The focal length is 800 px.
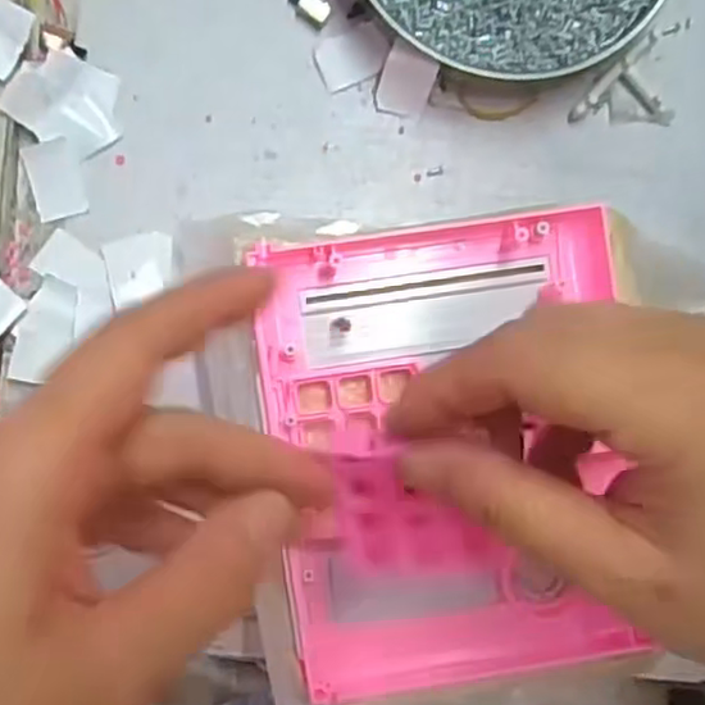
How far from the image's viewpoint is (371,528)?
9.54 inches

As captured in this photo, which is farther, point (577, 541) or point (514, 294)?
point (514, 294)

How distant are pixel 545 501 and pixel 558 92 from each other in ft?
0.70

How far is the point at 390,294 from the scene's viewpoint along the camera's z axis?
305 millimetres

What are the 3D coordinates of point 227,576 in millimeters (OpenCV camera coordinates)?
(-28, 50, 176)

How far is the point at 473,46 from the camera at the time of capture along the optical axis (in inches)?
13.26

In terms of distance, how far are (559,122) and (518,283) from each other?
0.275 feet

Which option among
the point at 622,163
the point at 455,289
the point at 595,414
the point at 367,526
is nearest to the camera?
the point at 595,414

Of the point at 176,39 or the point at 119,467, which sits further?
the point at 176,39

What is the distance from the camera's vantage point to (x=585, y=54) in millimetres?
331

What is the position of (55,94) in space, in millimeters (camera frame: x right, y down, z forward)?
(-117, -101, 317)

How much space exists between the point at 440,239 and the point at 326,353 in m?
0.06

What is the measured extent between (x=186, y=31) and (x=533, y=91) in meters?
0.14

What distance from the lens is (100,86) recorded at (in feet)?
1.06

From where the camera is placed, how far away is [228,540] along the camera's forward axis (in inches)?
6.99

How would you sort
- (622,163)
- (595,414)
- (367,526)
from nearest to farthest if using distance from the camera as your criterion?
(595,414) → (367,526) → (622,163)

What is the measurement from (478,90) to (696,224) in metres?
0.11

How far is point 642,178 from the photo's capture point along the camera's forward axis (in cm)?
35.1

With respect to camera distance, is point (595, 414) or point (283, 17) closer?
point (595, 414)

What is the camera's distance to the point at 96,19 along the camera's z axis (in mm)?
328

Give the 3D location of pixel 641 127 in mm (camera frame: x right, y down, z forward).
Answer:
(120, -93, 352)

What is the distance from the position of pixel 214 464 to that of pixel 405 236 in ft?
0.44

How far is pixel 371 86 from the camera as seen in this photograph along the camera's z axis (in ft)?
1.11
